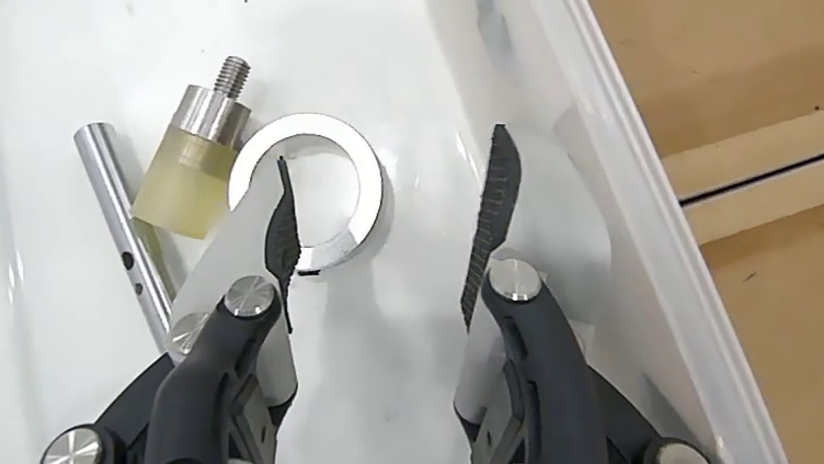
If the image were rotated by two quarter turns, would the threaded stud sit on the left or right?
Right
To get the threaded stud out of the picture by the longest sideways route, do I slide it right or left?
Right
